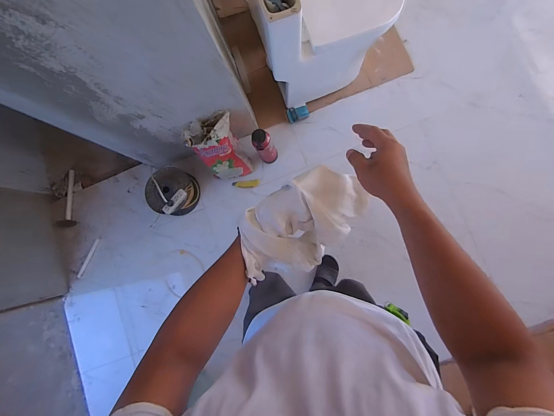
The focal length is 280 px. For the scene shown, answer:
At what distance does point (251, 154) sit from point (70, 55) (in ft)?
2.87

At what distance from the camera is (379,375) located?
0.27 meters

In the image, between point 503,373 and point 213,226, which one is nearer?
point 503,373

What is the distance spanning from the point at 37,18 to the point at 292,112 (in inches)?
43.67

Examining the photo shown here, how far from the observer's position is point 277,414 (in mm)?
250

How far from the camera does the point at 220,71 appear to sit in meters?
1.04

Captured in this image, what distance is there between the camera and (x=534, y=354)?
0.29 meters

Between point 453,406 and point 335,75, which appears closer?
point 453,406

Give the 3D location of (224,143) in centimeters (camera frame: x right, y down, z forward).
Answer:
(-24.1, -29.8, 128.5)

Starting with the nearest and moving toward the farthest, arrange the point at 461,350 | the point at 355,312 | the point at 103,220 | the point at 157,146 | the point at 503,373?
the point at 503,373 < the point at 461,350 < the point at 355,312 < the point at 157,146 < the point at 103,220

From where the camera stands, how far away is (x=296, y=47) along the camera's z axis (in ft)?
3.37

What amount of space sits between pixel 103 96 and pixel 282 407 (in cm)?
106.8

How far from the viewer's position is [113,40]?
0.77m

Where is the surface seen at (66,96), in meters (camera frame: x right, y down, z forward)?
(-0.687, -0.364, 0.904)

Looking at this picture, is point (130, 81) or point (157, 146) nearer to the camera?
point (130, 81)

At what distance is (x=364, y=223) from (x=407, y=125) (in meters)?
0.60

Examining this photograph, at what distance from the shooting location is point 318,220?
48.6 cm

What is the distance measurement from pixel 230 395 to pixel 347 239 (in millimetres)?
1278

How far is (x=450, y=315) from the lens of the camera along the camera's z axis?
0.37 metres

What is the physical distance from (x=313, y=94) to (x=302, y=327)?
141.3 centimetres

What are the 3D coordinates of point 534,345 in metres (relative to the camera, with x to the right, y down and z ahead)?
(0.274, 0.146, 0.295)

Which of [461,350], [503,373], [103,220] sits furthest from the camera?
[103,220]

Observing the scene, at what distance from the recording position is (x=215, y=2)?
6.002ft
